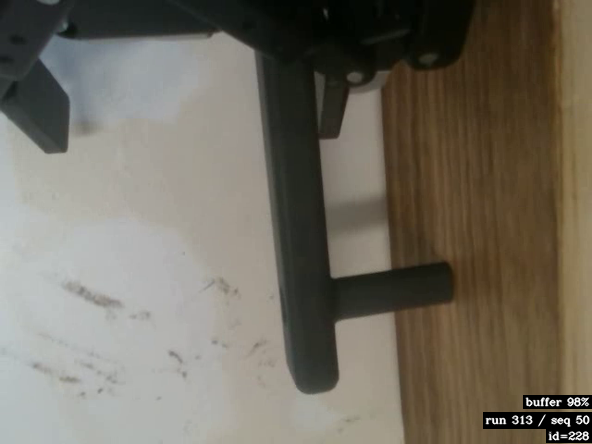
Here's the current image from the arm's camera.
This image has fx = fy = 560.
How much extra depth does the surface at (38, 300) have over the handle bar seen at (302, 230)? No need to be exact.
0.05 m
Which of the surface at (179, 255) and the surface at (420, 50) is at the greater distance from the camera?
The surface at (179, 255)
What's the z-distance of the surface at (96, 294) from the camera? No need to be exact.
0.22 m
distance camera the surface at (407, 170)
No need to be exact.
0.22 m
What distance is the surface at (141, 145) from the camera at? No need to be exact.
0.22 m
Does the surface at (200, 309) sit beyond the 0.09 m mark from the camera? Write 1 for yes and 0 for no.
1
